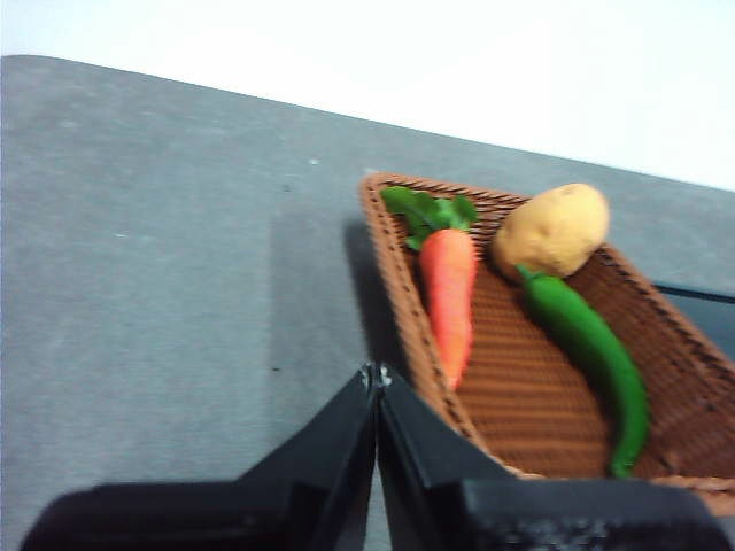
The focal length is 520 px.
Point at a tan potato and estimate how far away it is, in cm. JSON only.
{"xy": [551, 230], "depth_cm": 37.6}
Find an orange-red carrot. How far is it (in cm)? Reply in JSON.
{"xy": [448, 293], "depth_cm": 32.4}
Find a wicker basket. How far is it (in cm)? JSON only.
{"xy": [396, 299], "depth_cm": 27.1}
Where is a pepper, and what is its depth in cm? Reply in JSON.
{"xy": [592, 350], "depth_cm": 32.8}
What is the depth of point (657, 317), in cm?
33.5
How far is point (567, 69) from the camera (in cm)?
72.9
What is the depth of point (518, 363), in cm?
33.2
